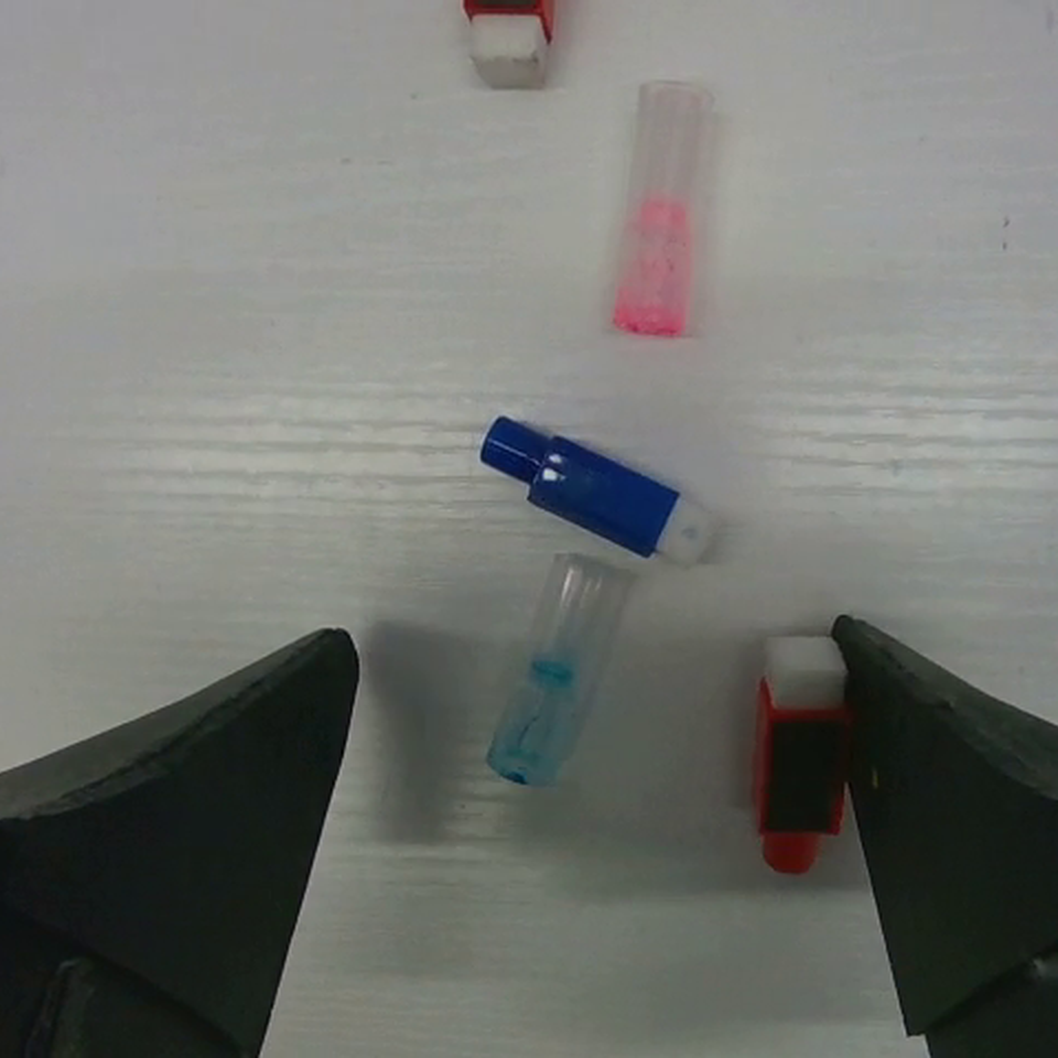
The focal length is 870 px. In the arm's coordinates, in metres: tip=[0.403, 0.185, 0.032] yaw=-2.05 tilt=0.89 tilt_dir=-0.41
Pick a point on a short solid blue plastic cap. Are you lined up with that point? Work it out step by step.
Short solid blue plastic cap: pixel (514, 450)
Spot straight below the gripper: (590, 644)
Error right in the image ≈ -0.010 m
Error up in the image ≈ 0.033 m
Image right, in the arm's axes = (cos(yaw), sin(yaw)) = (cos(-2.05), sin(-2.05)) = (-0.461, -0.887)
Image up, in the arm's axes = (-sin(yaw), cos(yaw)) = (0.887, -0.461)
Move = error right × image right + error up × image up = -0.010 × (-0.461, -0.887) + 0.033 × (0.887, -0.461) = (0.034, -0.006) m
Goal = tip + move = (0.403, 0.185) + (0.034, -0.006) = (0.437, 0.179) m
Distance to move = √(0.034² + (-0.006)²) = 0.035 m
Lined up (within 0.02 m)? 0.035 ≥ 0.02, so no
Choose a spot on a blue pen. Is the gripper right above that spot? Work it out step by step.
Blue pen: pixel (578, 483)
Spot straight below the gripper: (590, 644)
Error right in the image ≈ 0.000 m
Error up in the image ≈ 0.027 m
Image right, in the arm's axes = (cos(yaw), sin(yaw)) = (cos(-2.05), sin(-2.05)) = (-0.461, -0.887)
Image up, in the arm's axes = (-sin(yaw), cos(yaw)) = (0.887, -0.461)
Move = error right × image right + error up × image up = 0.000 × (-0.461, -0.887) + 0.027 × (0.887, -0.461) = (0.024, -0.012) m
Goal = tip + move = (0.403, 0.185) + (0.024, -0.012) = (0.427, 0.173) m
Distance to move = √(0.024² + (-0.012)²) = 0.027 m
Lined up (within 0.02 m)? 0.027 ≥ 0.02, so no
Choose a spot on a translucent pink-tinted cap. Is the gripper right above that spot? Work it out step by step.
Translucent pink-tinted cap: pixel (675, 111)
Spot straight below the gripper: (590, 644)
Error right in the image ≈ 0.017 m
Error up in the image ≈ 0.089 m
Image right, in the arm's axes = (cos(yaw), sin(yaw)) = (cos(-2.05), sin(-2.05)) = (-0.461, -0.887)
Image up, in the arm's axes = (-sin(yaw), cos(yaw)) = (0.887, -0.461)
Move = error right × image right + error up × image up = 0.017 × (-0.461, -0.887) + 0.089 × (0.887, -0.461) = (0.071, -0.056) m
Goal = tip + move = (0.403, 0.185) + (0.071, -0.056) = (0.474, 0.129) m
Distance to move = √(0.071² + (-0.056)²) = 0.090 m
Lined up (within 0.02 m)? 0.090 ≥ 0.02, so no
